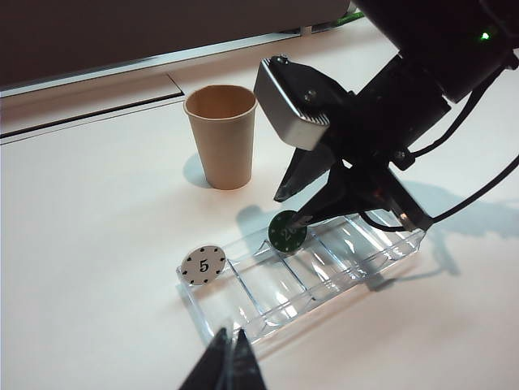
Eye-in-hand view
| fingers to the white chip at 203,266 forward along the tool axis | 6.6 in |
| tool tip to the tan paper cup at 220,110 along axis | 13.2 in |
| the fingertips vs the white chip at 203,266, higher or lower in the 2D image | Lower |
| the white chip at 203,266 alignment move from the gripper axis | Left by 1.7 in / down by 4.5 in |
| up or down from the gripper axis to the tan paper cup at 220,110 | Down |
